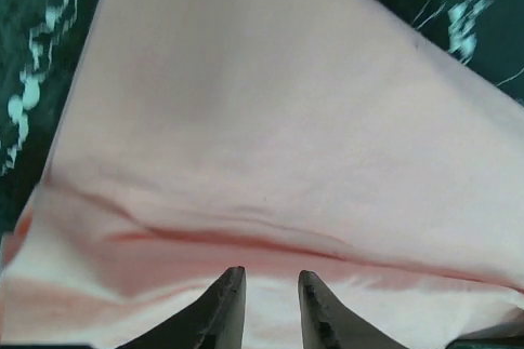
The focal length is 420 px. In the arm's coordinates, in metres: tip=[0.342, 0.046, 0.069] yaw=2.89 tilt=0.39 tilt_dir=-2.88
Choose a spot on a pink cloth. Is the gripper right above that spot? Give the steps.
Pink cloth: pixel (261, 123)
Spot straight below the gripper: (229, 187)
Offset right in the image ~ 0.015 m
Offset up in the image ~ 0.031 m
Image right, in the arm's axes = (cos(yaw), sin(yaw)) = (cos(2.89), sin(2.89)) = (-0.969, 0.249)
Image up, in the arm's axes = (-sin(yaw), cos(yaw)) = (-0.249, -0.969)
Move = offset right * image right + offset up * image up = 0.015 * (-0.969, 0.249) + 0.031 * (-0.249, -0.969) = (-0.022, -0.026) m
Goal = tip + move = (0.342, 0.046) + (-0.022, -0.026) = (0.320, 0.020) m
Length of the move = sqrt((-0.022)**2 + (-0.026)**2) = 0.034 m
Lined up (within 0.02 m)? 0.034 >= 0.02, so no
